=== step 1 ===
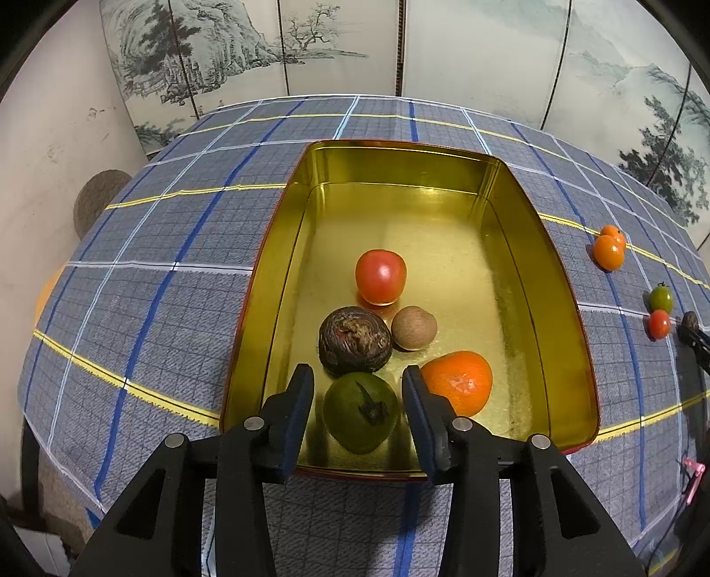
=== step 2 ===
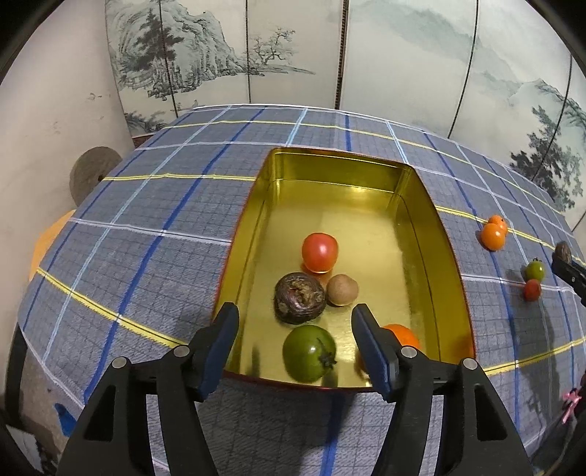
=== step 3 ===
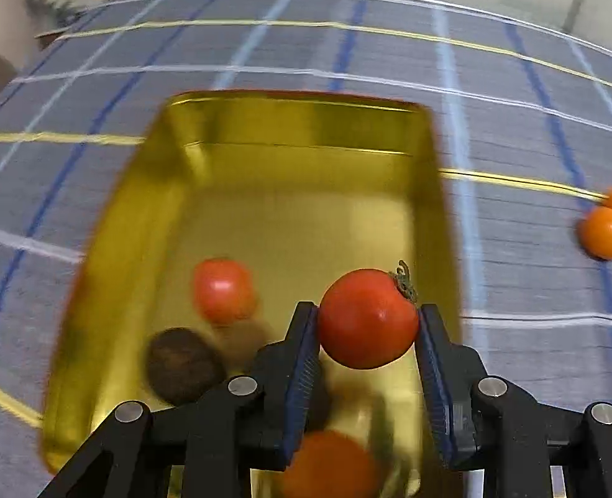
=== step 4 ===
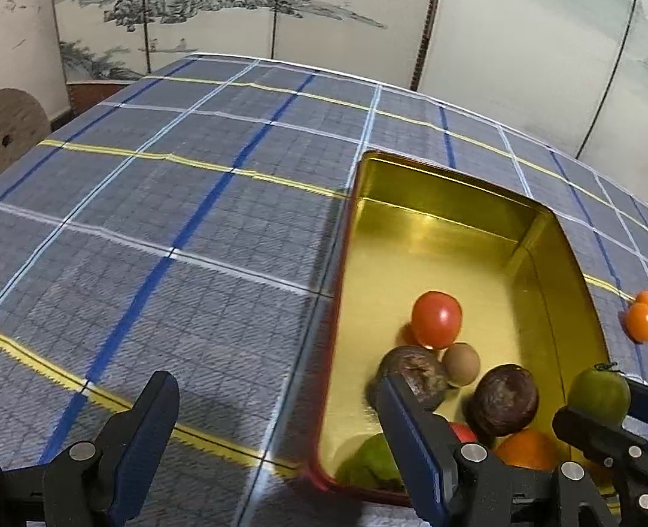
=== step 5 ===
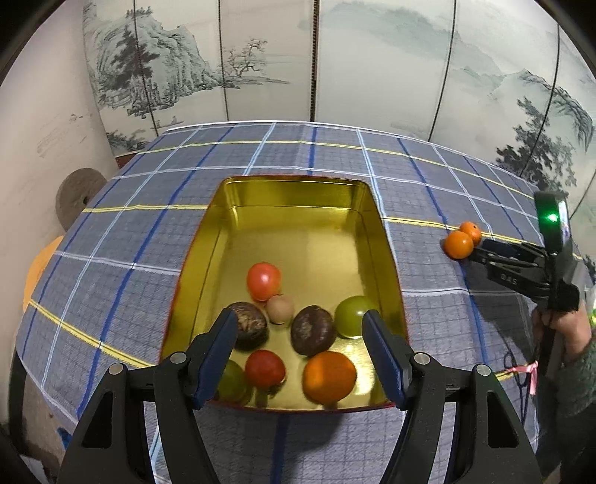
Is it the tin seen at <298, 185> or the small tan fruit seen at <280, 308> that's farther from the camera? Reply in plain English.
My answer is the tin.
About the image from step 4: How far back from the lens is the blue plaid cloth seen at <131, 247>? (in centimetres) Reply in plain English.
Looks like 23 cm.
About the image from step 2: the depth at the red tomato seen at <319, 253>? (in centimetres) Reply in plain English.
18 cm or so.
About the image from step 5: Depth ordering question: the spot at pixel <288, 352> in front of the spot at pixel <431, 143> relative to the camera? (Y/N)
Y.
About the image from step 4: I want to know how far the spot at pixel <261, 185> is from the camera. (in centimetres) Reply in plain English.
Around 30 cm.
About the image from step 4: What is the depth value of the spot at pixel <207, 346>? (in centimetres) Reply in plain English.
19 cm or so.
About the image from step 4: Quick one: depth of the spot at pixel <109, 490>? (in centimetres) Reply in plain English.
I'd estimate 6 cm.
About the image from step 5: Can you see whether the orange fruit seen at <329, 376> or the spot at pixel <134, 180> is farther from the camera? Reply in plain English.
The spot at pixel <134, 180> sits farther back.
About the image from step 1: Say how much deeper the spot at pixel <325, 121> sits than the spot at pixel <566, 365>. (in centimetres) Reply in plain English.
Just about 23 cm.
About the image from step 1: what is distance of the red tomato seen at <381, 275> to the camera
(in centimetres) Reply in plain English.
Somewhere near 15 cm.
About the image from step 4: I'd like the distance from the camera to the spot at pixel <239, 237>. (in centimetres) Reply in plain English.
The camera is 25 cm from the spot at pixel <239, 237>.
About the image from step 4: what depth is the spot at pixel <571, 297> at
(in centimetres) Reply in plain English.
I'd estimate 23 cm.
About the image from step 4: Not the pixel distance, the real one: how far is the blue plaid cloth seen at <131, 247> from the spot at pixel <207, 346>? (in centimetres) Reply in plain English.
It's about 10 cm.
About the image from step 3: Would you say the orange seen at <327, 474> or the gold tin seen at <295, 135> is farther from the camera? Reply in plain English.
The gold tin sits farther back.
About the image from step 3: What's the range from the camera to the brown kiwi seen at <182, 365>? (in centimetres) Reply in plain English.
I'd estimate 16 cm.
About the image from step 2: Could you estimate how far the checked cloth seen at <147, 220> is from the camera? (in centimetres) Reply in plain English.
Close to 24 cm.
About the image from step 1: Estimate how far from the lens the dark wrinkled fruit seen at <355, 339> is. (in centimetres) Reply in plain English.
Around 13 cm.
